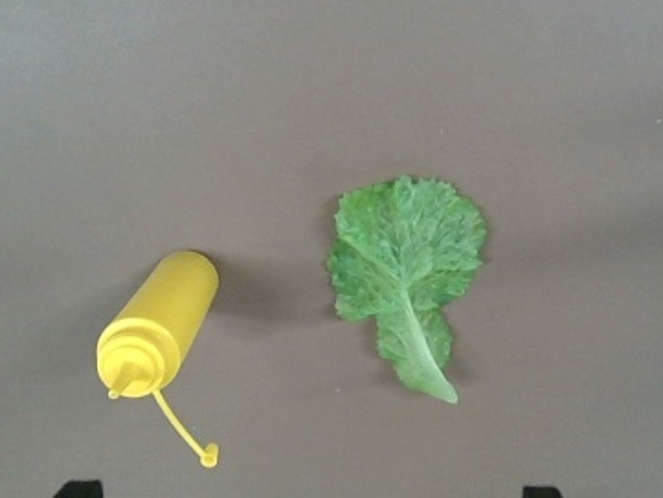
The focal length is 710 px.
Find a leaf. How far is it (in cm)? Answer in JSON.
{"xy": [404, 258], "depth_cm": 51.3}
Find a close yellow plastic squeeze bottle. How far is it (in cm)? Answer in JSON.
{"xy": [147, 340], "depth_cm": 38.2}
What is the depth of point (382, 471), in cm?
59.0
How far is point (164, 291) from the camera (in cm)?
44.0
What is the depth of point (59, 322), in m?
0.543
